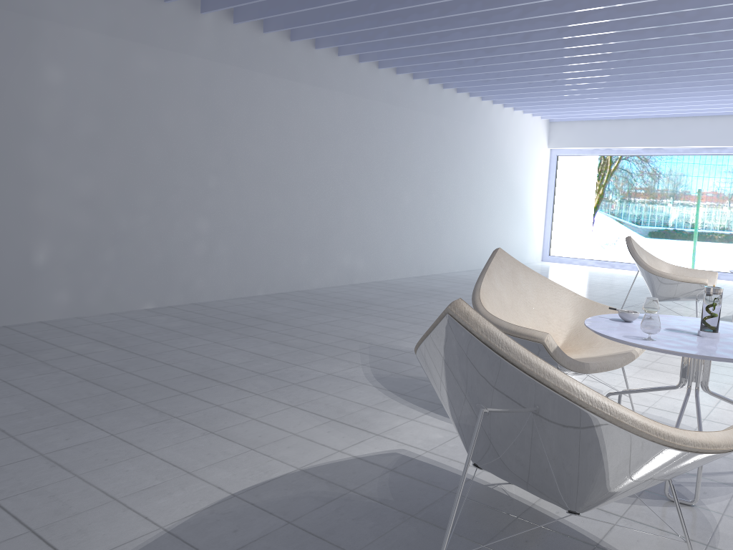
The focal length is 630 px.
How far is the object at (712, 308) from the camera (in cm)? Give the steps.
Edge pixels: (714, 286), (707, 336)
Real span ≈ 18.9 cm
Apparent span = √((714 − 707)² + (336 − 286)²) = 50 px
Depth = focal length × real span ÷ apparent span = 630 × 18.9 ÷ 50 = 238.1 cm
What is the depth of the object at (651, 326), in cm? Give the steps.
Edge pixels: (650, 313), (650, 339)
Real span ≈ 9.4 cm
Apparent span = 339 − 313 = 26 px
Depth = focal length × real span ÷ apparent span = 630 × 9.4 ÷ 26 = 227.8 cm
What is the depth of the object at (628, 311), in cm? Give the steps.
Edge pixels: (608, 308), (636, 312)
Real span ≈ 11.6 cm
Apparent span = √((636 − 608)² + (312 − 308)²) = 28 px
Depth = focal length × real span ÷ apparent span = 630 × 11.6 ÷ 28 = 261.0 cm
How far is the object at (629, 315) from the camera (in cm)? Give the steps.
Edge pixels: (617, 313), (639, 315)
Real span ≈ 8.8 cm
Apparent span = √((639 − 617)² + (315 − 313)²) = 22 px
Depth = focal length × real span ÷ apparent span = 630 × 8.8 ÷ 22 = 252.0 cm
